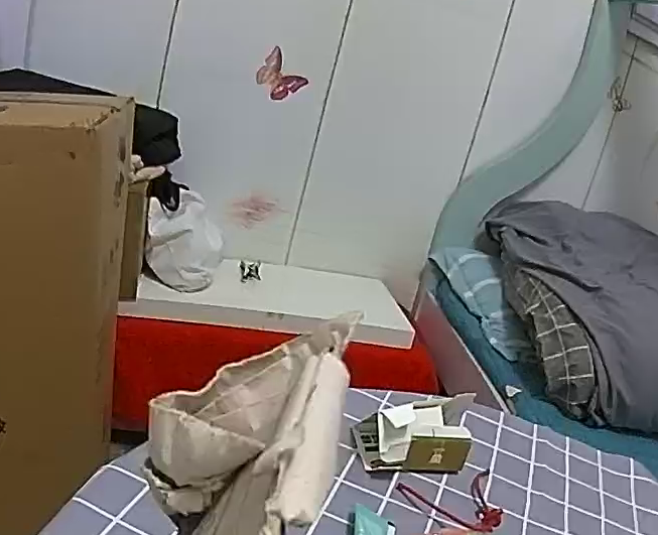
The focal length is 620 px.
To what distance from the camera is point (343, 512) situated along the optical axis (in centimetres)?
36.7

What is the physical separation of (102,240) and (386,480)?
24.41 inches

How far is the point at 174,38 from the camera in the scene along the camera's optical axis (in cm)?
139.7

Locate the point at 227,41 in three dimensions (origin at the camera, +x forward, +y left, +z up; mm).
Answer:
(1427, 229, 558)

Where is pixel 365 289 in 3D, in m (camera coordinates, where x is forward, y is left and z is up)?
(1.626, -0.094, -0.057)

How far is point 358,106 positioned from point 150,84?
0.51m

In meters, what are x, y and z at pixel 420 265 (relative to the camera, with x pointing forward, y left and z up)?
(1.725, -0.255, 0.010)

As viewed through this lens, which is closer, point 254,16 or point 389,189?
point 254,16

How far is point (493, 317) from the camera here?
145.0cm

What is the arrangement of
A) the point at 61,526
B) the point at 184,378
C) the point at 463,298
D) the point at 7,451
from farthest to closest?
the point at 463,298, the point at 184,378, the point at 7,451, the point at 61,526

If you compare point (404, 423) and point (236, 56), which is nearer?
point (404, 423)

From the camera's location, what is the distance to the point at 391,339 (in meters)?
1.43

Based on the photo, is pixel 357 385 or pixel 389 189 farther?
pixel 389 189

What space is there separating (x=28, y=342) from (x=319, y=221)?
0.91m

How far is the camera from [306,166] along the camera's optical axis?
157.7 centimetres

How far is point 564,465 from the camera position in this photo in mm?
481

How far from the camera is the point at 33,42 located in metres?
1.31

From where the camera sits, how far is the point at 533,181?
1.66m

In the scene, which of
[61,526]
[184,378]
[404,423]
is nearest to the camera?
[61,526]

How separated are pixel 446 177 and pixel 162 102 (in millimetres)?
750

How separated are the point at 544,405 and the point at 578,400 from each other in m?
0.07

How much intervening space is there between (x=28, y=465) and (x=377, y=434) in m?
0.77

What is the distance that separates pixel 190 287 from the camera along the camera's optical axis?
1375 millimetres
